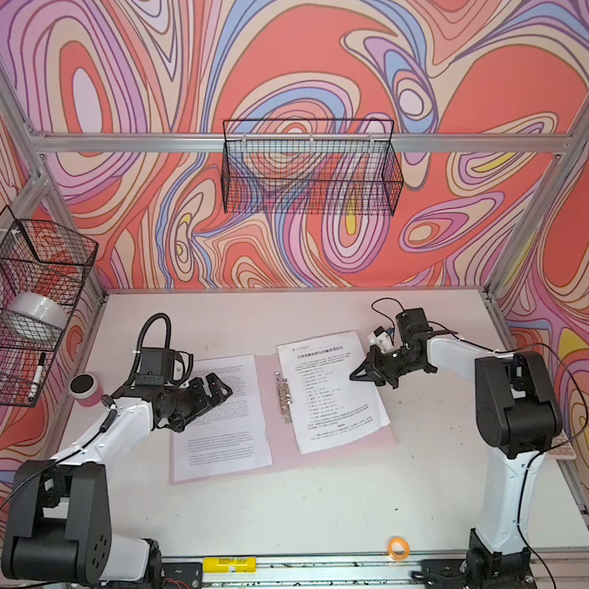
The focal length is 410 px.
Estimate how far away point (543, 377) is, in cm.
58.2
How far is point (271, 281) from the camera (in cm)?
126.0
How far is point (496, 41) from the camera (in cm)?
80.8
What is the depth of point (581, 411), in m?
0.906
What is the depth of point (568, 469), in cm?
93.9
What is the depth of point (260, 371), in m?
1.036
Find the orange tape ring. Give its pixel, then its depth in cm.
(395, 541), 79.1 cm
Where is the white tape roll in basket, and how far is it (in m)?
(39, 316), 0.737 m
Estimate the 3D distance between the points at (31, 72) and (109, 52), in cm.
16.6
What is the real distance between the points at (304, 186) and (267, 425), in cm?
59.8
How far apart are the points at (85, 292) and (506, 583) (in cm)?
121.1
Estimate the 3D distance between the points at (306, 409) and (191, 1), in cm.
85.4
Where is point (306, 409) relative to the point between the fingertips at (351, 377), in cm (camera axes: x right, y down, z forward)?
-11.1, 7.4, -2.8
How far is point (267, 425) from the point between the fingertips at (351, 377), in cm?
23.6
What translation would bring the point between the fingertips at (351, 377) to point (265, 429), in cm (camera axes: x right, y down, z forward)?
-20.6, 11.3, -6.7
